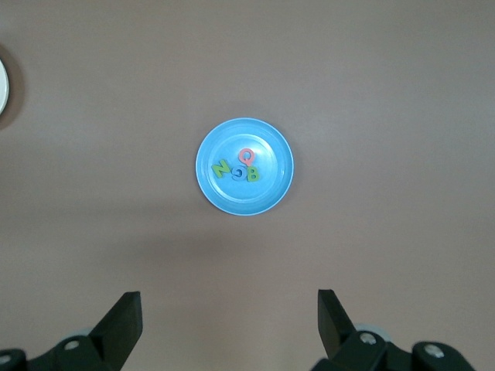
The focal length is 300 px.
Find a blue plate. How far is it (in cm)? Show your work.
Pixel: (267, 198)
Edges: (198, 182), (290, 151)
Size in the image = sqrt((290 - 198)^2 + (182 - 151)^2) = 97 px
Physical size ≈ 19.7 cm
Distance from the camera = focal length * physical size / size in the image = 300 * 19.7 / 97 = 60.9 cm
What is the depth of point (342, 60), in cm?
60.5
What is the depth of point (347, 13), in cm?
59.6
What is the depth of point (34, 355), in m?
0.666
